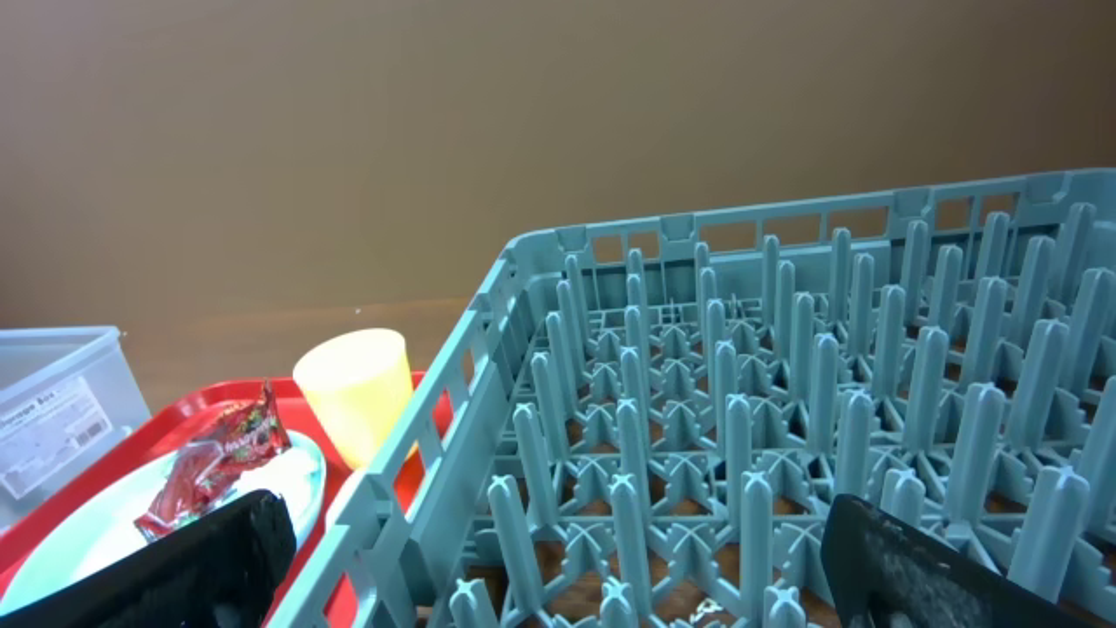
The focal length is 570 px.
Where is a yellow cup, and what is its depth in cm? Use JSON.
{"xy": [354, 368], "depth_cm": 38.1}
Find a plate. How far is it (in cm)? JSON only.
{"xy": [95, 538], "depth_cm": 37.8}
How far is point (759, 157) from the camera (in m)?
0.564
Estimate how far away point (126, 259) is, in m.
0.760
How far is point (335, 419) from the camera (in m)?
0.370
